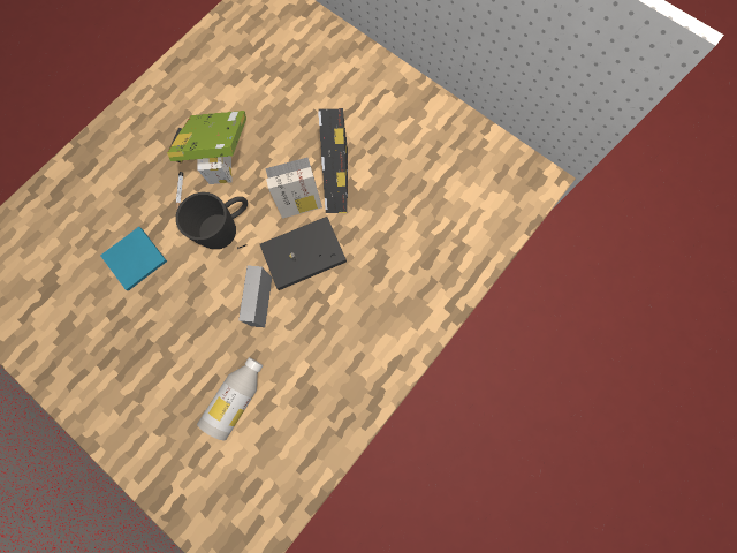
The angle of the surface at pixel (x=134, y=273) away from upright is 89°.
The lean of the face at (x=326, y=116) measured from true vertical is 44°.
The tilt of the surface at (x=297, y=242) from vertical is 90°.
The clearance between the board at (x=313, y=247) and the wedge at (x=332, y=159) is 1.3 cm.
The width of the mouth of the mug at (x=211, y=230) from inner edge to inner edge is 8.3 cm.
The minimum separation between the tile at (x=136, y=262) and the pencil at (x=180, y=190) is 7.4 cm.
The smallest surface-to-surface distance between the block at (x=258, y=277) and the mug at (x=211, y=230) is 8.2 cm.
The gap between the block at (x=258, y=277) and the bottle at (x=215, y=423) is 5.9 cm.
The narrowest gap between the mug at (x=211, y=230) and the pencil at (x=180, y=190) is 5.3 cm.
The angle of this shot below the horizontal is 76°.
